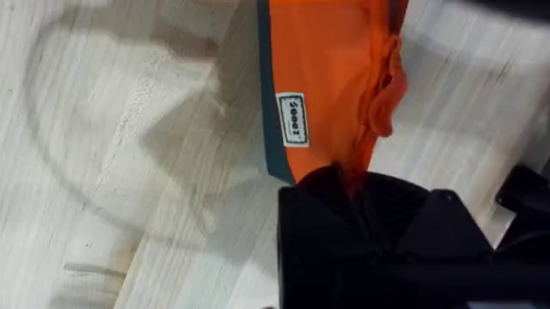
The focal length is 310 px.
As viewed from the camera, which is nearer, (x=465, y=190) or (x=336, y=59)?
(x=336, y=59)

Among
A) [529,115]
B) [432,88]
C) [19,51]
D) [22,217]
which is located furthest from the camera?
[529,115]

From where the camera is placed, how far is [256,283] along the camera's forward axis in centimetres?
28.8

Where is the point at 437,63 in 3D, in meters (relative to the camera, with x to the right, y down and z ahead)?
(0.147, -0.084, 0.279)

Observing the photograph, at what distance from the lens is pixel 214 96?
0.24 metres

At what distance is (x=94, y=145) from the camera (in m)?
0.23

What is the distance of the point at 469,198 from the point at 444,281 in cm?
26.6

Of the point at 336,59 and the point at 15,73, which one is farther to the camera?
the point at 15,73

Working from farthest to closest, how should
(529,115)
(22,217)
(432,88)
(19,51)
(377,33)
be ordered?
(529,115) → (432,88) → (22,217) → (19,51) → (377,33)

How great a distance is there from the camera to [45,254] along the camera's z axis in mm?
238

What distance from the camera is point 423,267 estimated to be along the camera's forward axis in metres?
0.11

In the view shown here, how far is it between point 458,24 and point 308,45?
0.583 feet

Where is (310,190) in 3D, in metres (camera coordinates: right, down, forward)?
(0.020, 0.017, 0.163)

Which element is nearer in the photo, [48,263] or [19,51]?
[19,51]

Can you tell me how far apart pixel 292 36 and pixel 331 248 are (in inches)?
4.91

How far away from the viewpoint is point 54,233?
0.24 metres

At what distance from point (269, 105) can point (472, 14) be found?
201 millimetres

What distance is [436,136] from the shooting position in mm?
297

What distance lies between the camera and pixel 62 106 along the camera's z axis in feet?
0.71

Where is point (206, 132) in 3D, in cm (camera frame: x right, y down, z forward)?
(-5.2, -2.0, 24.5)

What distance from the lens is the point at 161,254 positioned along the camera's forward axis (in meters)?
0.26

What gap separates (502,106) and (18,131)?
411 mm

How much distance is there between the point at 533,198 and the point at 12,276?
0.48 metres
